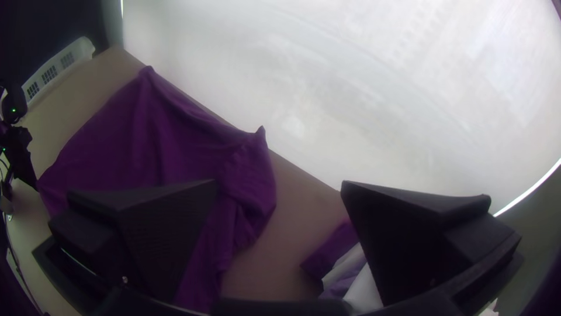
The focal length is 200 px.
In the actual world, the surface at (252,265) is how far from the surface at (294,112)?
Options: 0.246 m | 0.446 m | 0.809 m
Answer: 0.446 m
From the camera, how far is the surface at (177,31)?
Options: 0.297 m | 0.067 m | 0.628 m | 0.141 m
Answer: 0.628 m
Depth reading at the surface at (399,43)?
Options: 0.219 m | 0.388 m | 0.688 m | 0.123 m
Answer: 0.388 m
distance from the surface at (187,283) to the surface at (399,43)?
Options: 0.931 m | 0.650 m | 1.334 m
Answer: 0.650 m
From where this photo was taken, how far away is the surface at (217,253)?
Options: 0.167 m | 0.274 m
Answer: 0.274 m
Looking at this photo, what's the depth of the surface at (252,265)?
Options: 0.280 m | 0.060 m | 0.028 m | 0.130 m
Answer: 0.280 m
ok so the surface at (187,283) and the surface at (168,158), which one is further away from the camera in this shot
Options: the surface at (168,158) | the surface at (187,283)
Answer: the surface at (168,158)
